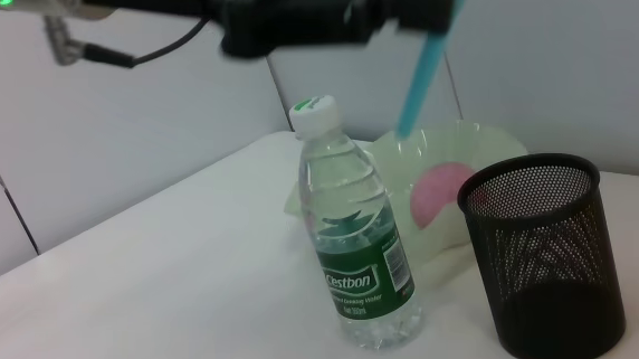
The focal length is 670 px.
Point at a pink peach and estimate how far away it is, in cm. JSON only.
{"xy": [442, 189], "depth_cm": 56.4}
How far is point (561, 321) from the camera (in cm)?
39.5
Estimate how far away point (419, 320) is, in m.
0.48
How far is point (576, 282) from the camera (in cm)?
38.7
